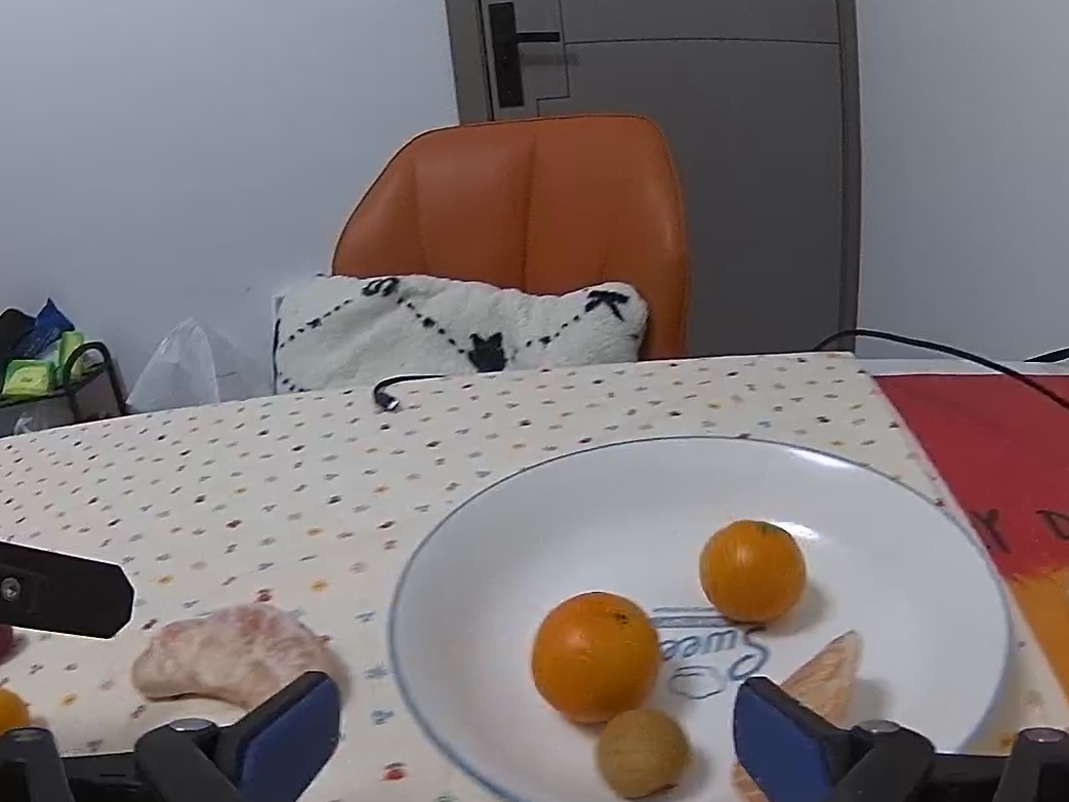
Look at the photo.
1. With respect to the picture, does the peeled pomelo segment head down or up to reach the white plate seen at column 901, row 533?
up
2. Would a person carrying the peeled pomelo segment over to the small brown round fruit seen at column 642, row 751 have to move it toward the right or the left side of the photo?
left
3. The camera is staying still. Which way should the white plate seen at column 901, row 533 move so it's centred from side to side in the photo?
left
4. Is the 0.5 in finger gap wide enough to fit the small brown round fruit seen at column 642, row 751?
no
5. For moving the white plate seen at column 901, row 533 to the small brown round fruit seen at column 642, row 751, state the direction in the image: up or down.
down
